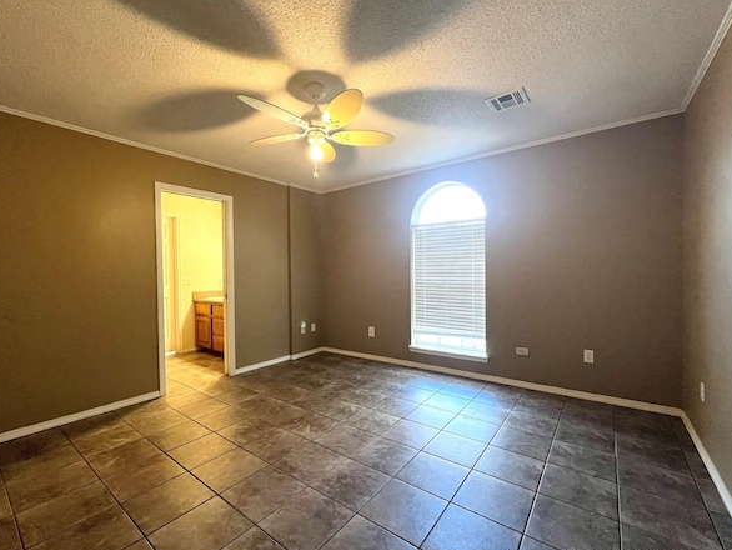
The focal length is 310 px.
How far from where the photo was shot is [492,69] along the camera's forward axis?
2.02 metres

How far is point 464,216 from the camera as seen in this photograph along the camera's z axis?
3773 mm

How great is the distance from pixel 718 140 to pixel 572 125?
1.13 m

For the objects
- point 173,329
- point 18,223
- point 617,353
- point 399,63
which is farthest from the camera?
point 173,329

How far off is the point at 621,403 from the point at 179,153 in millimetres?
5000

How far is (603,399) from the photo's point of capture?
115 inches

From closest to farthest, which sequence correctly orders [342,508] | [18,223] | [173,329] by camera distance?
[342,508] → [18,223] → [173,329]

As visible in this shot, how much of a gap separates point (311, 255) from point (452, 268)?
7.28ft

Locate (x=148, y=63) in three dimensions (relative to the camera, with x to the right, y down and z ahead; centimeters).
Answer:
(-132, -128, 188)

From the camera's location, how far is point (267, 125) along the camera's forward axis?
272 cm

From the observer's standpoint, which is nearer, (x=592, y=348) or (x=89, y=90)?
(x=89, y=90)

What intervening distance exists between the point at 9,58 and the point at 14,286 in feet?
5.32

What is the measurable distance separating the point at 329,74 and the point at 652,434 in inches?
135

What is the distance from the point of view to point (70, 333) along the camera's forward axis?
2642mm

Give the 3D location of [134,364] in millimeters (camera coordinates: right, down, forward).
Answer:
(-2292, 885, 3016)

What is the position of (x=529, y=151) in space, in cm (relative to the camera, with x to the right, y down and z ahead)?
(169, -127, 327)

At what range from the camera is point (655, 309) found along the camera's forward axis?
271cm

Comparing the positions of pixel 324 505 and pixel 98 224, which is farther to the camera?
pixel 98 224

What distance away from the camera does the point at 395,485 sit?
1.81 meters

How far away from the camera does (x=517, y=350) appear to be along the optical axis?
3.35m

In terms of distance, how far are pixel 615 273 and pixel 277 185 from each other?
403 cm

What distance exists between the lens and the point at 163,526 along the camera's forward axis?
1508 millimetres

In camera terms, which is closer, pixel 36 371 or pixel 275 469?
pixel 275 469
